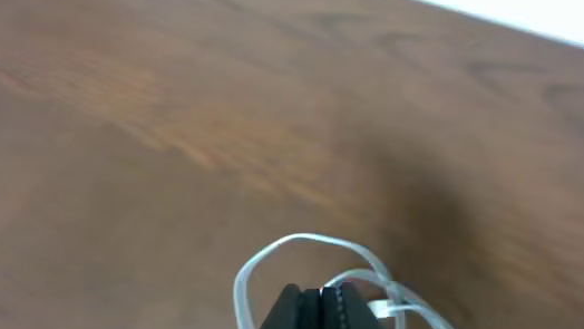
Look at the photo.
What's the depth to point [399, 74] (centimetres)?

41.8 centimetres.

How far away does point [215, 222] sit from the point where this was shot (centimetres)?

32.9 centimetres.

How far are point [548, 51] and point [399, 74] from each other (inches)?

7.9 inches.

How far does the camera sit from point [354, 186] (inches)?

13.5 inches.

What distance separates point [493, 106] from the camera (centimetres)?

39.0 centimetres.

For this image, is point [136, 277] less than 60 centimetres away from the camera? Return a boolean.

True

